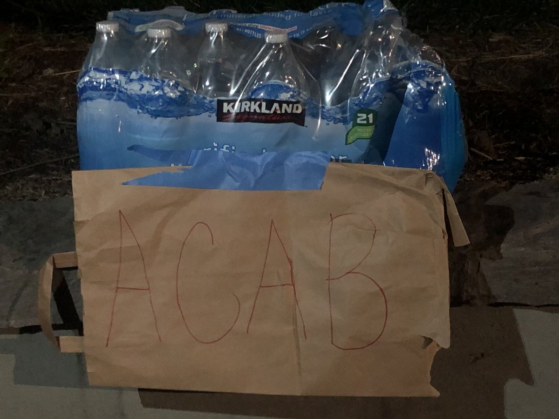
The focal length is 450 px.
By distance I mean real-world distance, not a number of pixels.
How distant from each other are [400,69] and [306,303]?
387 millimetres

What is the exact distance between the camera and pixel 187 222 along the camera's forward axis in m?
0.63

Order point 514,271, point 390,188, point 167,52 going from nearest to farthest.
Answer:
point 390,188, point 167,52, point 514,271

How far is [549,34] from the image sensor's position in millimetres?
1038

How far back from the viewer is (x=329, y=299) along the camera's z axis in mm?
632

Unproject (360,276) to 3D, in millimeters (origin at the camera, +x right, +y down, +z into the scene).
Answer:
(111, 92, 627)

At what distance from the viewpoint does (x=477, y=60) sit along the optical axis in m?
1.00

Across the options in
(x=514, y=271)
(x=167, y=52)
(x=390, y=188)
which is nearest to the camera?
(x=390, y=188)

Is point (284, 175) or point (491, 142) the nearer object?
point (284, 175)

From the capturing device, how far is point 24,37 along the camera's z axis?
104cm

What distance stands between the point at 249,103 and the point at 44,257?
509 mm

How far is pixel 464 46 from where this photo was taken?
3.34ft

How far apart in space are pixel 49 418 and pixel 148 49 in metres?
0.64

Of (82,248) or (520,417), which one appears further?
(520,417)

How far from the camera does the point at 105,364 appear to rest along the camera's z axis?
667 millimetres

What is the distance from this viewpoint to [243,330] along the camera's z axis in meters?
0.65

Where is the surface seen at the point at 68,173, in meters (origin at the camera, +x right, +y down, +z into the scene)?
(-0.45, -0.08, 0.97)

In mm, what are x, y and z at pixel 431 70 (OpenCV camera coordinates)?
(233, -214, 697)

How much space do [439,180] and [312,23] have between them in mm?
337

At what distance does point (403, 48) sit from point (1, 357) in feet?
2.84

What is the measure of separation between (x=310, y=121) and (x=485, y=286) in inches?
18.0

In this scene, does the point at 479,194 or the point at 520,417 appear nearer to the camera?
the point at 520,417

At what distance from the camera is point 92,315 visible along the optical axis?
65 cm
